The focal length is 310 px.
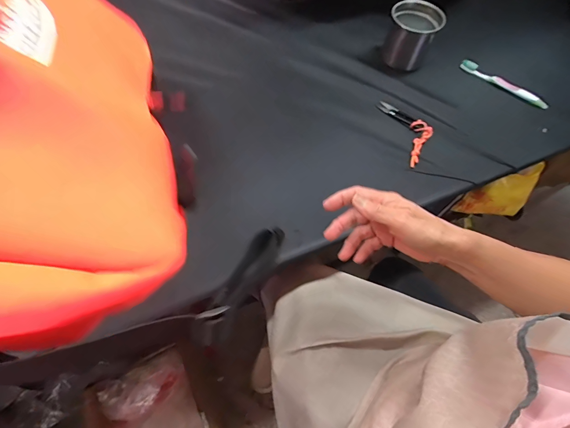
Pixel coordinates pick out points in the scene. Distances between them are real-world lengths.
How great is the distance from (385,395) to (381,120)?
0.47 m

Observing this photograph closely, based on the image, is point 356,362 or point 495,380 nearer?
point 495,380

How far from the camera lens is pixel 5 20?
262mm

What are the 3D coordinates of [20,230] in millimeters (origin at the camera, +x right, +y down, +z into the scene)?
(-139, 8, 164)

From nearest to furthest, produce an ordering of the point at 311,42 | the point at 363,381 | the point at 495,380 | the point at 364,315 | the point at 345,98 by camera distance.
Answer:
the point at 495,380 → the point at 363,381 → the point at 364,315 → the point at 345,98 → the point at 311,42

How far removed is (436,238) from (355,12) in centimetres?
87.2

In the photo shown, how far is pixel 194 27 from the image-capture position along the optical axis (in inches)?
29.70

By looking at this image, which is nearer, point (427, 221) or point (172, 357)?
point (427, 221)

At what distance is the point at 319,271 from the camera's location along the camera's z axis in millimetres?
556

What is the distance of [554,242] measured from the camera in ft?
4.80

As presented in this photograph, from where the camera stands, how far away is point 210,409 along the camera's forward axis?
1.01m

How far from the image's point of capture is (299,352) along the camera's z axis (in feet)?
1.56

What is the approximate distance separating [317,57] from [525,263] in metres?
0.56

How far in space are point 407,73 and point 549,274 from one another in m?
0.49

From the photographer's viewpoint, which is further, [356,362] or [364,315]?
[364,315]

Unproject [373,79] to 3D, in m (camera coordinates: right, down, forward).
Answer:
(0.187, -0.284, 0.661)

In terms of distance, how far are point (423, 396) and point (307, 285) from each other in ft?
0.89

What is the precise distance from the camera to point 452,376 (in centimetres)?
30.2

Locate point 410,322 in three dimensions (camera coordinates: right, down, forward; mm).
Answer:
(215, 187, 536)

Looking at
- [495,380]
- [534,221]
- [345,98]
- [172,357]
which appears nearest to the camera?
[495,380]

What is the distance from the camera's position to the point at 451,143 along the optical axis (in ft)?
1.95

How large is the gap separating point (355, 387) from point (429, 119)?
50.0cm

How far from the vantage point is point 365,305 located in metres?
0.55
